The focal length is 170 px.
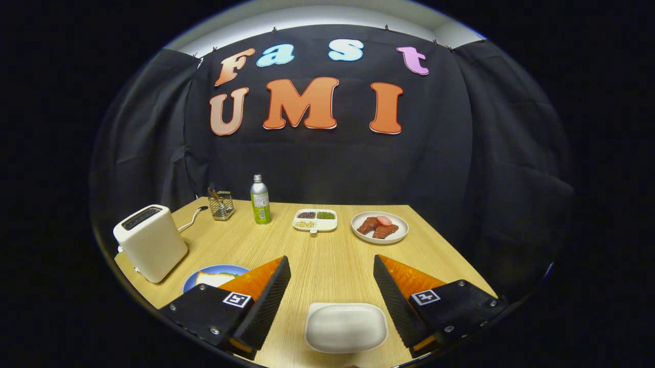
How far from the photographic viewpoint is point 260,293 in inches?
3.13

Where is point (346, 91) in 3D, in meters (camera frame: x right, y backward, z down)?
(0.067, -0.665, -0.543)

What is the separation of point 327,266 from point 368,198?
0.542 metres

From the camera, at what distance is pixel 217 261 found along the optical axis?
34.1 cm

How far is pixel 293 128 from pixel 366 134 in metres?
0.357

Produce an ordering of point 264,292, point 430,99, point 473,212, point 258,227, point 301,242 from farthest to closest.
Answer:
1. point 473,212
2. point 430,99
3. point 258,227
4. point 301,242
5. point 264,292

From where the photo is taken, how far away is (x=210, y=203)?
1.806 feet

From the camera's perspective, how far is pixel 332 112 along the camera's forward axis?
71.2 centimetres

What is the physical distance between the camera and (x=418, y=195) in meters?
0.832

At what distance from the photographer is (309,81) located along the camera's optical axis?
650mm

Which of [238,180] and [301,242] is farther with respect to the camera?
[238,180]

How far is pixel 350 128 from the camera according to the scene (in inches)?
29.06

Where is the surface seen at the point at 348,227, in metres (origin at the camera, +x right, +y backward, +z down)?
(0.061, -0.602, 0.155)

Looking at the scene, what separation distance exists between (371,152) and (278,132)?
18.80 inches

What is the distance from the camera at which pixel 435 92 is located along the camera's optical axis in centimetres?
60.0

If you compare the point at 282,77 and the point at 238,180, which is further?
the point at 238,180

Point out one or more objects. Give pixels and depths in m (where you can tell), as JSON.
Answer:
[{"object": "divided white dish", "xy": [315, 220], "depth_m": 0.617}, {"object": "blue plate", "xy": [192, 279]}, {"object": "white tray", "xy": [346, 327]}, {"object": "wooden table", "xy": [327, 255], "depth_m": 0.437}, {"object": "wire holder", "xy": [221, 205]}, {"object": "green bottle", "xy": [260, 200], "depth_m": 0.557}]

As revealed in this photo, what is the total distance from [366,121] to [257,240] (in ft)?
2.390
